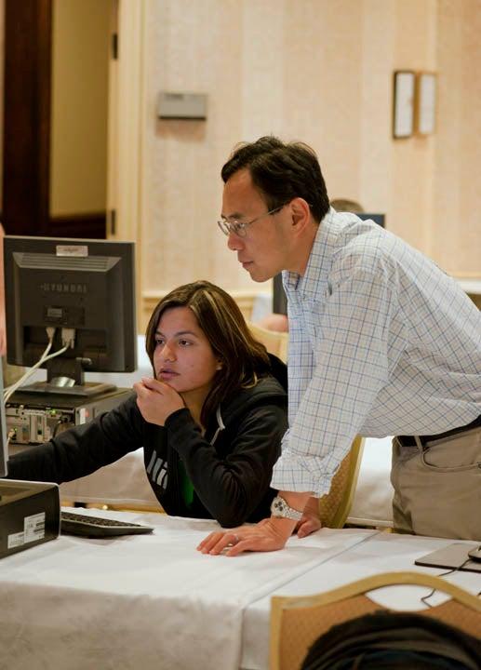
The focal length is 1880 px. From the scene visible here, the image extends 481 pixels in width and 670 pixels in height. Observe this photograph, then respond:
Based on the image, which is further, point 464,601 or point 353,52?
point 353,52

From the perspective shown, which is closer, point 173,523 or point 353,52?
point 173,523

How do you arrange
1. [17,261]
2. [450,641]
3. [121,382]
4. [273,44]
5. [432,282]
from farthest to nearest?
[273,44] → [121,382] → [17,261] → [432,282] → [450,641]

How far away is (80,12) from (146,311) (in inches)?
157

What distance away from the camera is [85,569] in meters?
3.55

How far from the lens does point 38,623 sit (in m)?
3.38

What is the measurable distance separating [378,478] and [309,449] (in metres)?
1.58

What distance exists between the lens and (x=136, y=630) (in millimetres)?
3260

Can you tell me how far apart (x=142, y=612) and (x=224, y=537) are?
22.0 inches

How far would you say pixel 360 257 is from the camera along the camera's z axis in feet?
11.9

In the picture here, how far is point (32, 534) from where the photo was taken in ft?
12.6

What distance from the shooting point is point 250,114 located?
442 inches

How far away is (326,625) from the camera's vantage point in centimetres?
265

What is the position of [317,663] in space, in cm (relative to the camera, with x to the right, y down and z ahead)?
(10, 44, 253)

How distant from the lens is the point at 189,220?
36.2ft

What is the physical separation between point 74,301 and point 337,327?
2199 millimetres

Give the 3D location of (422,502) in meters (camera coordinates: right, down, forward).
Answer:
(0.40, 0.37, 4.11)

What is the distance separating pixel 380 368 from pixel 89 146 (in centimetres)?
1133

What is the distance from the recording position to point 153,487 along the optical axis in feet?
15.4

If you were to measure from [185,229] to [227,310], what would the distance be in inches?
250

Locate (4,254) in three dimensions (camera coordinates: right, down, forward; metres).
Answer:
(-0.73, -0.25, 5.80)

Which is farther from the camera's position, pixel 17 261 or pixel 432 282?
pixel 17 261

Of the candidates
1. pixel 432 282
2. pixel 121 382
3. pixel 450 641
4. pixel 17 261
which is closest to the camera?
pixel 450 641
